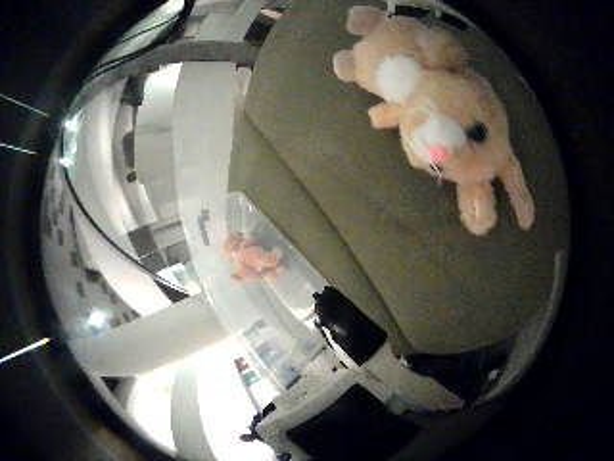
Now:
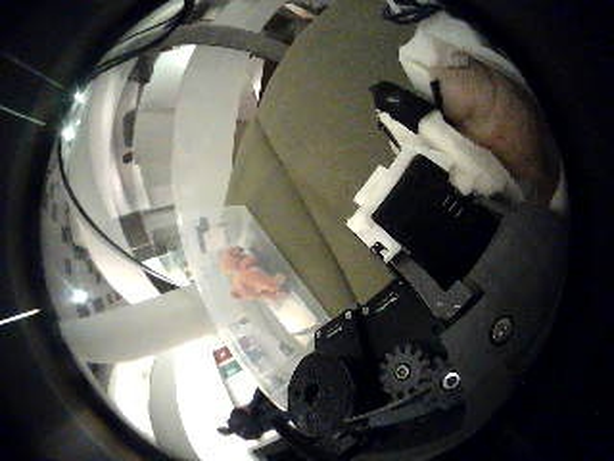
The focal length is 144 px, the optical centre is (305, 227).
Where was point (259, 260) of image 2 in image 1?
[259, 240]
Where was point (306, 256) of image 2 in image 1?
[303, 228]
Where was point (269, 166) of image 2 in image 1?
[261, 150]
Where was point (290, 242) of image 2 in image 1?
[287, 218]
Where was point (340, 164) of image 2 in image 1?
[318, 125]
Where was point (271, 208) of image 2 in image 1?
[267, 190]
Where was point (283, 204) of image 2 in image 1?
[276, 182]
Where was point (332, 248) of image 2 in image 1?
[325, 210]
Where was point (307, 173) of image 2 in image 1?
[293, 144]
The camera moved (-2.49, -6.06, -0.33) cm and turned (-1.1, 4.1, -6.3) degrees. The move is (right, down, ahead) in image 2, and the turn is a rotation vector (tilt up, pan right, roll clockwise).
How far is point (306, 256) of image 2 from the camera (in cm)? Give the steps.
Match in image 1: (303, 228)
Lens distortion: small
Corrected for the turn = (303, 228) rotated by (1.1, -4.1, 6.3) degrees = (293, 224)
Disparity in y = 224 - 256 = -32 px
Pixels from centre = 224 - 227 = -3 px
Depth = (focal length * move down - pixels from centre * move ahead) / disparity = (144 * (-6.06) - (-3) * (-0.33)) / (-32) = (-872.64 - 0.99) / (-32) = -873.63 / (-32) = 27.3 cm
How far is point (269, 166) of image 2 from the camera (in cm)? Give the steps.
Match in image 1: (261, 150)
Lens distortion: too large to triangulate
Depth ≈ 29.0 cm
